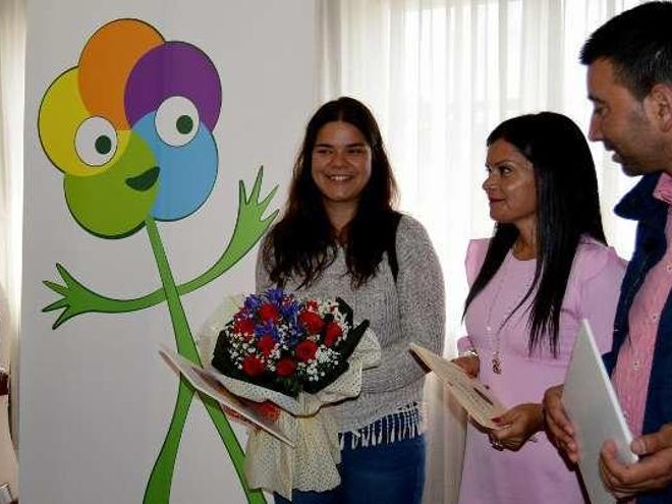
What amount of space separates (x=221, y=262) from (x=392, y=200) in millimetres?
800

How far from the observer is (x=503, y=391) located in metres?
1.96

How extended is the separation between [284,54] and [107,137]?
76cm

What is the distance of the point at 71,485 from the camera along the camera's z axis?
297 centimetres

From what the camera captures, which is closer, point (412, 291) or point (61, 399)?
point (412, 291)

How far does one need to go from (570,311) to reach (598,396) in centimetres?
63

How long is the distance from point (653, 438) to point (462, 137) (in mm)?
2653

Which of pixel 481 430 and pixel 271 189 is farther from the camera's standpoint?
pixel 271 189

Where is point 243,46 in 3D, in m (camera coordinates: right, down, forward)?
(-0.34, -0.76, 2.78)

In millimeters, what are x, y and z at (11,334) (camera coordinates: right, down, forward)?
(-1981, 504, 4503)

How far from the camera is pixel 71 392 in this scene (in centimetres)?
298

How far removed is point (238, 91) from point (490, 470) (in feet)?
5.31

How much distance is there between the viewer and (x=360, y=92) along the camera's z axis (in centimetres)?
388

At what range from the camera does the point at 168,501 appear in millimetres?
2892

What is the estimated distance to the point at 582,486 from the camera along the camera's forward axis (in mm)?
1869

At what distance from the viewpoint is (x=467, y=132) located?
12.2ft

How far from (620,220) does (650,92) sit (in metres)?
2.29

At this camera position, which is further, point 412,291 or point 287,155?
point 287,155

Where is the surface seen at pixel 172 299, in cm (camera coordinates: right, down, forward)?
(-63, 19, 288)

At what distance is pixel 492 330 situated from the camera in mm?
1978

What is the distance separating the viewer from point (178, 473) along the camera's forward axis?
2.89 meters
